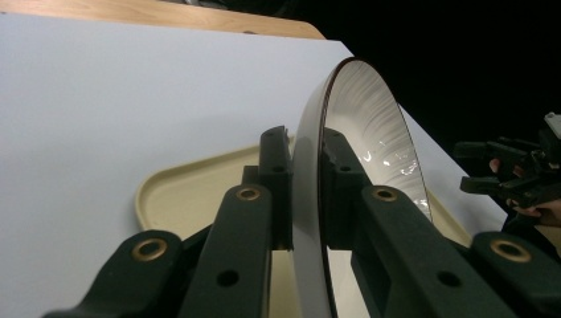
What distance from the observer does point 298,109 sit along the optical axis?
1.382 ft

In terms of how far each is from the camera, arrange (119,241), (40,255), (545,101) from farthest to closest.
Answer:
(545,101) → (119,241) → (40,255)

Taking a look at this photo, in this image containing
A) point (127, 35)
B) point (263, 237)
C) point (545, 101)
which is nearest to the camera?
point (263, 237)

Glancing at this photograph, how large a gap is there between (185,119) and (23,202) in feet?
0.50

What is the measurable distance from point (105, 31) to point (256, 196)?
355mm

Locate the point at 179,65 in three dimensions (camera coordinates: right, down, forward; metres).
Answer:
(-0.124, -0.115, 0.354)

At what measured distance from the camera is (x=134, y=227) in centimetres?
21.1

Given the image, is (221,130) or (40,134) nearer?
(40,134)

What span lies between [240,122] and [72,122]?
0.17 meters

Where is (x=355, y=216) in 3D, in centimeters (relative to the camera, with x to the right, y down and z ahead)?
(2.2, 1.7, 8.3)

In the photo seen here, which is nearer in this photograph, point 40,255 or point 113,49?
point 40,255

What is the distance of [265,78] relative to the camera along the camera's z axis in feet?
1.42

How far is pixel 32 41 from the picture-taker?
271mm

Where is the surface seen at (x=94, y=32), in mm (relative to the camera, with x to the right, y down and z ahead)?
(-207, -141, 319)

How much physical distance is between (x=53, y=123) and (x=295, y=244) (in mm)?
241

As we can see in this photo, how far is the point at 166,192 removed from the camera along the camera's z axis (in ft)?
0.78

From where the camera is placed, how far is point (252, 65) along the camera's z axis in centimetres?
43.7

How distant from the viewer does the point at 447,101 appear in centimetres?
106.1

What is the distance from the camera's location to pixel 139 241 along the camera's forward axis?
6.1 centimetres

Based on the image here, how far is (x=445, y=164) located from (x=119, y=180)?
55.1 centimetres

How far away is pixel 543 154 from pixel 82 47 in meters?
0.57

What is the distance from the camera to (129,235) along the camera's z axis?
0.21m

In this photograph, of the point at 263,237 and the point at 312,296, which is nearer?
the point at 263,237
